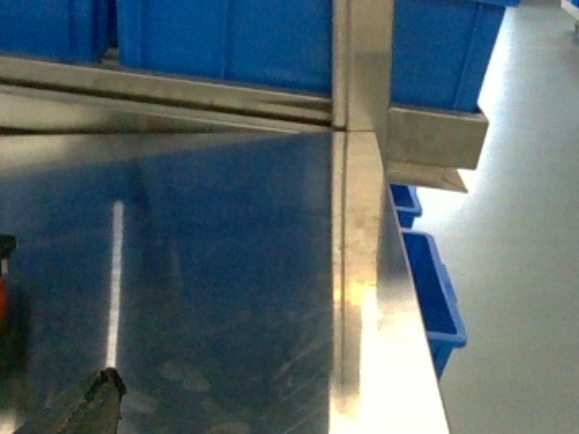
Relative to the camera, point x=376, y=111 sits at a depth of 743 mm.
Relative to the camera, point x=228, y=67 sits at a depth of 815 mm.
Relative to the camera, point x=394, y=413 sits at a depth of 368 mm.
